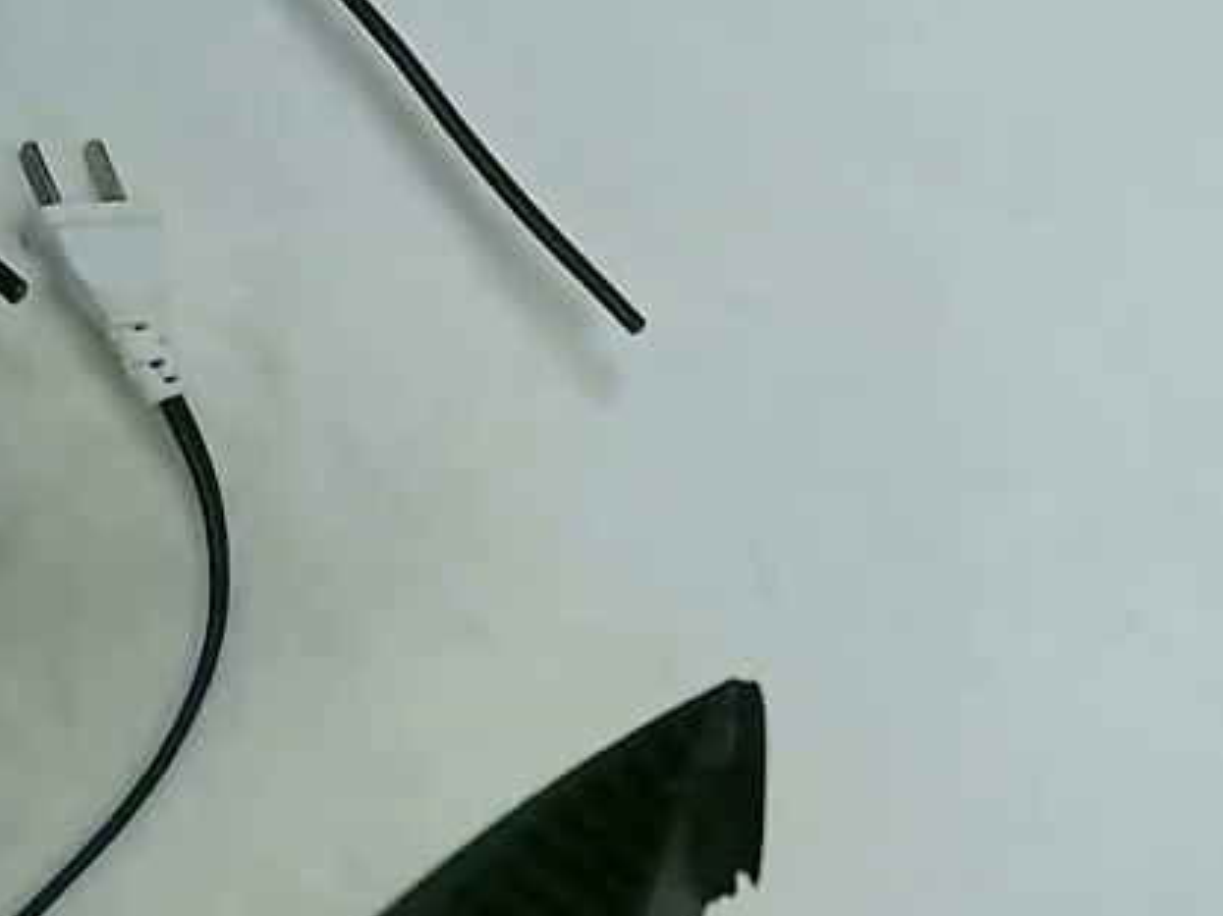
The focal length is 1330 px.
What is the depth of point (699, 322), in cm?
28.9
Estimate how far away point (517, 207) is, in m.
0.277
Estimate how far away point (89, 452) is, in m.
0.272
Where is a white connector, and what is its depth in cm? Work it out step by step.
Location: (101, 245)
Opposite edges: (69, 295), (161, 226)
Size in the image = sqrt((161 - 69)^2 + (295 - 226)^2) = 115 px
Real size: about 2.2 cm
Depth = focal length * real size / size in the image = 1330 * 2.2 / 115 = 25.4 cm
